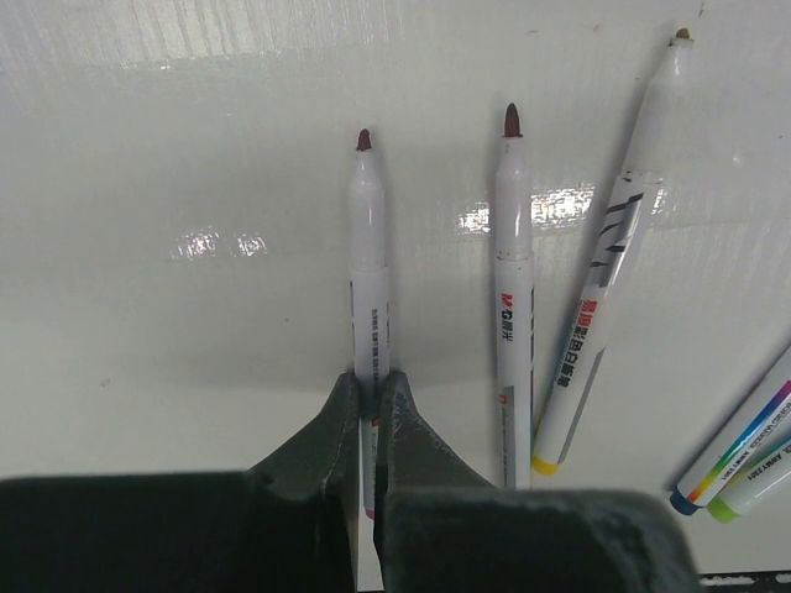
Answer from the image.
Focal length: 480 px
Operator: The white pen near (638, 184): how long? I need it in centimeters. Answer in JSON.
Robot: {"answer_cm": 12.6}
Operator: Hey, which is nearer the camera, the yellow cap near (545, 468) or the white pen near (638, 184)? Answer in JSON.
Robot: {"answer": "white pen"}
